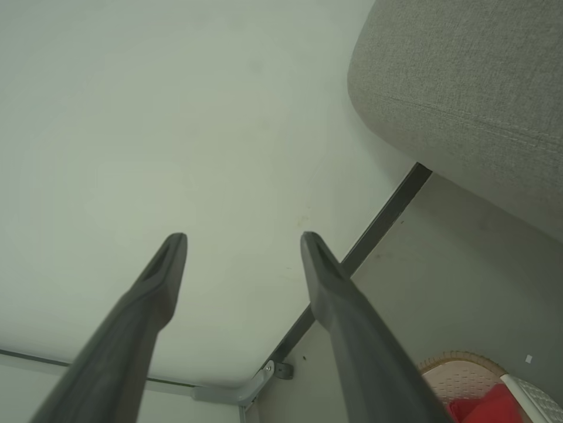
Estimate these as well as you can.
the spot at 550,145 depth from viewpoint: 18.1 cm
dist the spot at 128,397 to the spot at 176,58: 52.0 cm
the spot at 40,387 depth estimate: 64.9 cm
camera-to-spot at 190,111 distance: 51.0 cm
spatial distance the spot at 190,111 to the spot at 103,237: 33.5 cm
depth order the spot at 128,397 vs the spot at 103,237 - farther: the spot at 103,237
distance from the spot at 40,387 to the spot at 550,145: 104.8 cm
